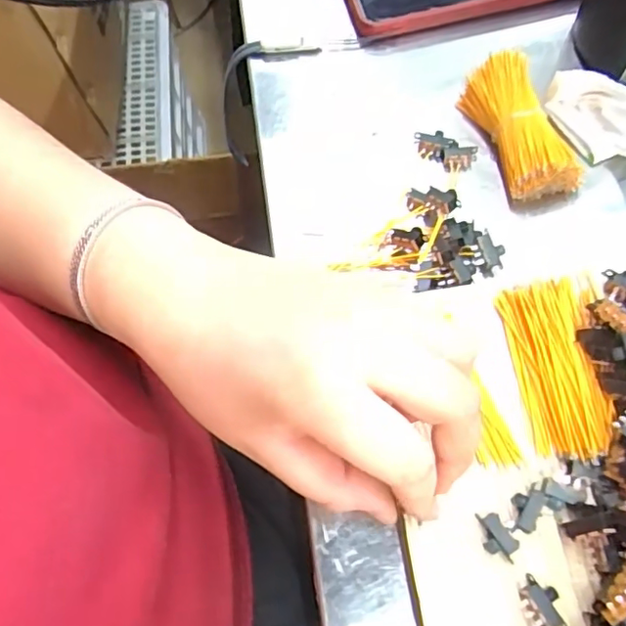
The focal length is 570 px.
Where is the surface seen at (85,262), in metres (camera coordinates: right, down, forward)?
(-0.094, -0.021, 0.235)

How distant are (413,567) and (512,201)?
0.195 metres

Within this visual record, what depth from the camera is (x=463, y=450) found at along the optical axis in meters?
0.211

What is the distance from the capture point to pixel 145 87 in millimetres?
940

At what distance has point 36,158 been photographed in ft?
0.909

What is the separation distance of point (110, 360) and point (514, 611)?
0.692 ft

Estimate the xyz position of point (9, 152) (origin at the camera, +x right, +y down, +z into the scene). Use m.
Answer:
(-0.149, -0.079, 0.278)

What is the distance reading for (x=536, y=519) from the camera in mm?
230

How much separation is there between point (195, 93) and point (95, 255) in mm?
1321

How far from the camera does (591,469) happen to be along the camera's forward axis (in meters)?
0.233

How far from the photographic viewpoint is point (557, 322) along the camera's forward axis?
0.255m

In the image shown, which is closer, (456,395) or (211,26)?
(456,395)

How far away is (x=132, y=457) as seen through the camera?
22.4 cm

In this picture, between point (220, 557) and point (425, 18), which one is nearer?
point (220, 557)

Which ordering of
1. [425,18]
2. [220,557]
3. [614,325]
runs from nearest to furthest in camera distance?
[614,325] < [220,557] < [425,18]

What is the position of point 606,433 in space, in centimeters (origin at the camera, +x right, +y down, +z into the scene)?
(12.2, 5.0, 23.7)

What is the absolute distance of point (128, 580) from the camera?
215 mm

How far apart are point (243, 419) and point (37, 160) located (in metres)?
0.172

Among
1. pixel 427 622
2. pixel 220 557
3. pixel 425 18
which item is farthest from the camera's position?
pixel 425 18

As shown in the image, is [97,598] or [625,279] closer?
[97,598]

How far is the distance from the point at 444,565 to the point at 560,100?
25.4cm

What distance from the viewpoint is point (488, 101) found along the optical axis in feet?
1.022

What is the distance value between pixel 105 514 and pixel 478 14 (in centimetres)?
35.4
